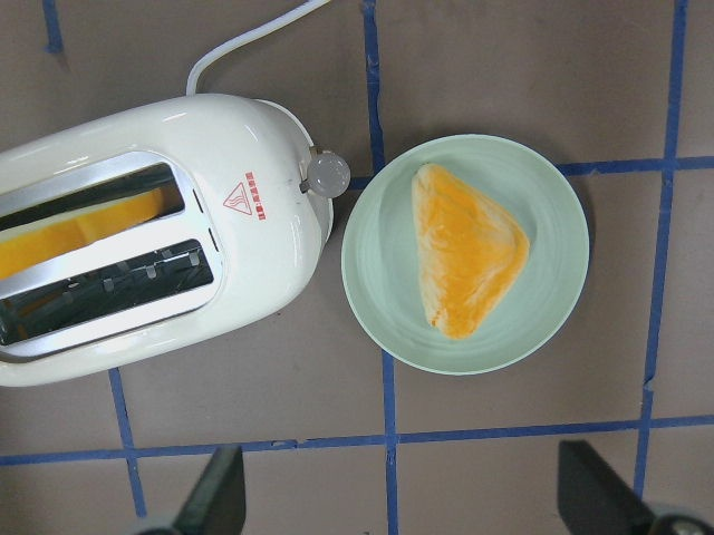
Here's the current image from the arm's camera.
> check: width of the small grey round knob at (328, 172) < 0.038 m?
yep
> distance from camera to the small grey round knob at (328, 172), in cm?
Approximately 28.0 cm.
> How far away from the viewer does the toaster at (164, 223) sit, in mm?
It's 272 mm away.
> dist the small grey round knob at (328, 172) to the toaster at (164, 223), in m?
About 0.090 m apart.
